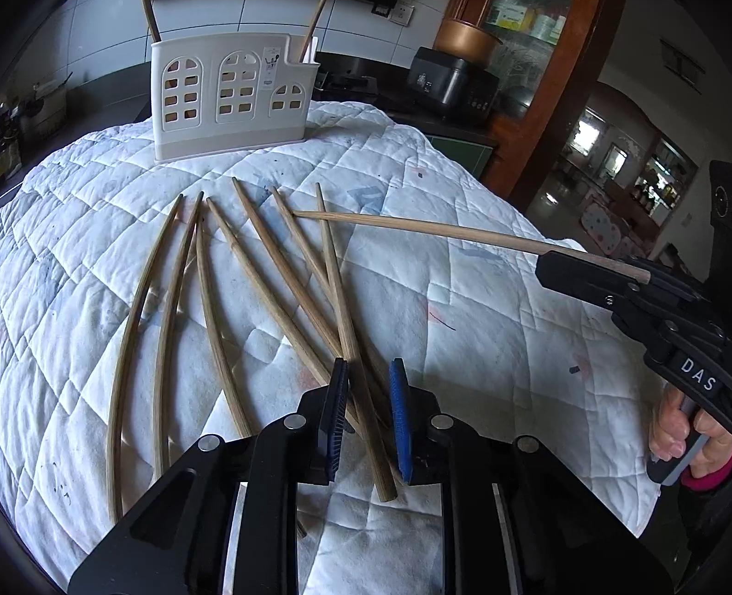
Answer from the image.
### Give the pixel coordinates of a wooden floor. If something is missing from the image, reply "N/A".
N/A

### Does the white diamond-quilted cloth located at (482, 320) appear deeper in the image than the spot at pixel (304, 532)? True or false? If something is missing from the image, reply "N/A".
true

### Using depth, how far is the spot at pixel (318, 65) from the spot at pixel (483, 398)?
14.2 inches

